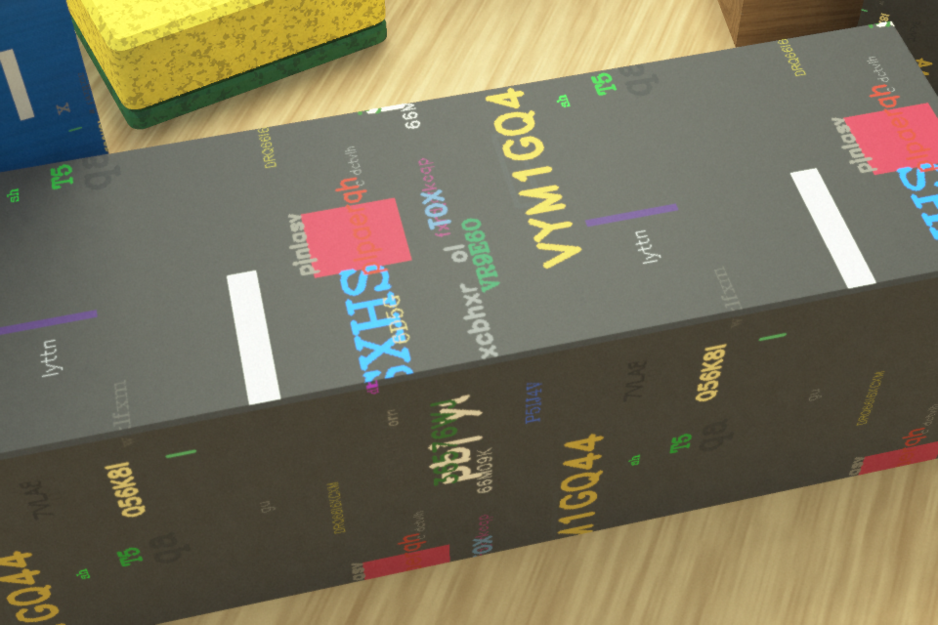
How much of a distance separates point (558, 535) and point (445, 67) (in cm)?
14.5

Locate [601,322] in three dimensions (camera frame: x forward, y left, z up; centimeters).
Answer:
(26.1, -2.3, -0.2)

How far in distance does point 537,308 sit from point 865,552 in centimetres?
9.7

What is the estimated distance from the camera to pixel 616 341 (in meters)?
0.26

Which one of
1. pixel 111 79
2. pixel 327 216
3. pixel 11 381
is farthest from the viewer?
pixel 111 79

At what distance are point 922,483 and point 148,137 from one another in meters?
0.21

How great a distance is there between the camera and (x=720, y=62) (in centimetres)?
30.1

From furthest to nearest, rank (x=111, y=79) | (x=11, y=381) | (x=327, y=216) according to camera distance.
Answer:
(x=111, y=79) > (x=327, y=216) > (x=11, y=381)

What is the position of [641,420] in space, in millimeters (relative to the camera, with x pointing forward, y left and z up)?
(282, -32, -20)

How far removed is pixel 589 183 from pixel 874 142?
0.06 meters

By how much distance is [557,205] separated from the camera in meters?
0.28

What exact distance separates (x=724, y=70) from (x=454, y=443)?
94mm

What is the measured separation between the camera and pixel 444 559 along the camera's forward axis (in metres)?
0.30

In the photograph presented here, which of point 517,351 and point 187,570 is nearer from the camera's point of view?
point 517,351

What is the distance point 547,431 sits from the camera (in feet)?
0.91

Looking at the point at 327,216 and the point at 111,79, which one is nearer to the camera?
the point at 327,216

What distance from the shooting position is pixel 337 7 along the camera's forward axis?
388mm

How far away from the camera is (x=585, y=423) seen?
0.912 ft

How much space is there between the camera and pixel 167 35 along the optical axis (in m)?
0.37

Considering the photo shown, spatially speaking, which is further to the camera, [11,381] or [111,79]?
[111,79]

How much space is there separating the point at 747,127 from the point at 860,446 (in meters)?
0.07

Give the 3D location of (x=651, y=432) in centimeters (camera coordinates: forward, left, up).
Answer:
(28.6, -3.5, -2.3)

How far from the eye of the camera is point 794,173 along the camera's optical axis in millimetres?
283
